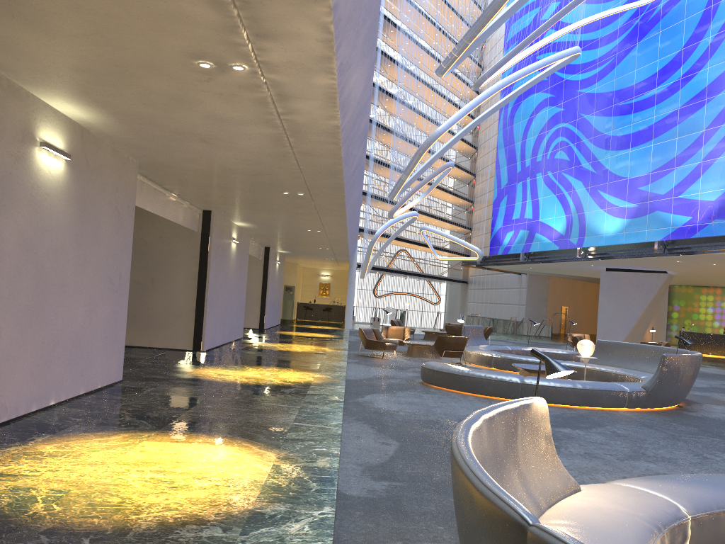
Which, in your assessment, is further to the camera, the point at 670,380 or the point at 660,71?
the point at 660,71

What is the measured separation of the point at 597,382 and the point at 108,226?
319 inches

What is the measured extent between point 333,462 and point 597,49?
32.3m

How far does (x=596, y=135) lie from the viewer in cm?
3181

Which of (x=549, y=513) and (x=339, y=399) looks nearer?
(x=549, y=513)

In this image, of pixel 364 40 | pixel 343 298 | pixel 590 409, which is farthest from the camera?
pixel 343 298

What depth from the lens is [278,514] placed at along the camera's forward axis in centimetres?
440

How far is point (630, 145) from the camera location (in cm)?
2944

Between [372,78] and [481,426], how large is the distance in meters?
5.31

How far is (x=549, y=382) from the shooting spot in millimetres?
10423

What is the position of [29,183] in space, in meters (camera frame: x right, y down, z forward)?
(-3.53, -1.16, 6.65)

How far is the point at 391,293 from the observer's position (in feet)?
196

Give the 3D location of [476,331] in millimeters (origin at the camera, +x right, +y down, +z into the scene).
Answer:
(3446, 1164, 19030)

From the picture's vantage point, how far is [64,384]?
7.80 m

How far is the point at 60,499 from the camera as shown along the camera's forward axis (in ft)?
14.4

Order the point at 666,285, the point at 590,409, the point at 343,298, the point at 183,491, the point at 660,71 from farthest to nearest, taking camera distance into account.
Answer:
the point at 343,298 → the point at 666,285 → the point at 660,71 → the point at 590,409 → the point at 183,491

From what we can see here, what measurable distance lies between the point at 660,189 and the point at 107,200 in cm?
2520

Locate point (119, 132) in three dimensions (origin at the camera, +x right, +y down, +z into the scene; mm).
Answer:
(-3105, -2059, 8012)

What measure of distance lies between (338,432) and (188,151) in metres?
4.52

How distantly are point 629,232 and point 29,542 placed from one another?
96.8ft

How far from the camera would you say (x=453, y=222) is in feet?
187

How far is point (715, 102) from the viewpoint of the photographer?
2500cm

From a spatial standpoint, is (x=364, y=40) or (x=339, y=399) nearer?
(x=364, y=40)
